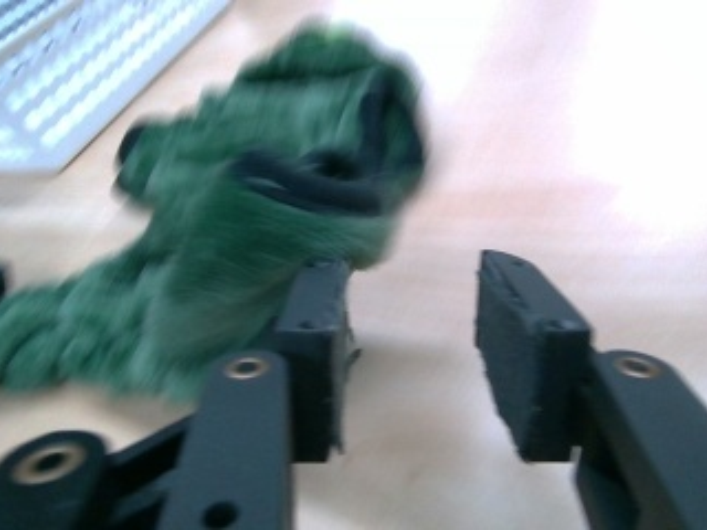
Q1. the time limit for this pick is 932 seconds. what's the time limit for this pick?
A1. 932 seconds

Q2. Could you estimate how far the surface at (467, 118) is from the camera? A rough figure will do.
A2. approx. 22 cm

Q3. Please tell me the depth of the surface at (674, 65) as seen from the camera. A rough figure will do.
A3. approx. 19 cm

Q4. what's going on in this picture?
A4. a black robot gripper with its jaws open is over a light wooden surface, next to a blurry green plush toy, with part of a white slotted object in the corner.

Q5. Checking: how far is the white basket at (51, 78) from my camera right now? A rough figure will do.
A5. approx. 34 cm

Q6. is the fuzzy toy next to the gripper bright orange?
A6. no, the fuzzy toy is green with some black parts.

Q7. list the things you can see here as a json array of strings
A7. ["green plush toy", "black gripper jaws", "white slotted object", "light wooden surface"]

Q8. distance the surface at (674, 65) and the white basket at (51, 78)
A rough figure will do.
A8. approx. 37 cm

